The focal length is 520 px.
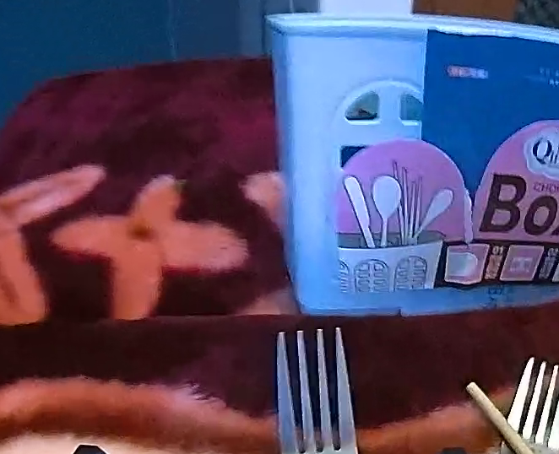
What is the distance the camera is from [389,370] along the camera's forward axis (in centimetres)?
19.7

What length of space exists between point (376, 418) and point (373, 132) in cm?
10.3

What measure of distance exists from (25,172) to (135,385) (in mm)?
201

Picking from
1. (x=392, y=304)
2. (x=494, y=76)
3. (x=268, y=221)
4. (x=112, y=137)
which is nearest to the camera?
(x=494, y=76)

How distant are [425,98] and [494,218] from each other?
0.194 ft

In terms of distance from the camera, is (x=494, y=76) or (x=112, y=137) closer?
(x=494, y=76)

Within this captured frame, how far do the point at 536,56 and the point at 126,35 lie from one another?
77.7cm

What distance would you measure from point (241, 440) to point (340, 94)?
125 millimetres

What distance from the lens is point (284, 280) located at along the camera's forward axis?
9.90 inches

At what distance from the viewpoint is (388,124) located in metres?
0.178

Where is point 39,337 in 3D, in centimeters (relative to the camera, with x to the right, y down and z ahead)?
(-10.9, 4.7, 21.4)

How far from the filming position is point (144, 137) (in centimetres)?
35.4

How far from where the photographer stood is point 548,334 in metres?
0.209

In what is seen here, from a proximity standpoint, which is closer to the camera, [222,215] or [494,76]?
[494,76]

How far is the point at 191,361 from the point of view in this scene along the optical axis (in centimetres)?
20.1

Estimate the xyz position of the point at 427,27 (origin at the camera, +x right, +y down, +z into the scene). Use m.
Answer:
(0.049, -0.069, 0.163)

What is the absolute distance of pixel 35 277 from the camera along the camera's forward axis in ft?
0.818

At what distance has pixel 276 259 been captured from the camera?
0.262m

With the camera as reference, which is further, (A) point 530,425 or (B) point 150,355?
(B) point 150,355

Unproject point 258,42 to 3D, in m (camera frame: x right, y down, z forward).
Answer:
(-0.050, -0.465, 1.252)

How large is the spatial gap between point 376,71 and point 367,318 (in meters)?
0.106

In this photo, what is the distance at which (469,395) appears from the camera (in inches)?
7.30

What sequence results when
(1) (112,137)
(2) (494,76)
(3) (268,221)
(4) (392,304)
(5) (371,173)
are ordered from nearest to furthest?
(2) (494,76)
(5) (371,173)
(4) (392,304)
(3) (268,221)
(1) (112,137)
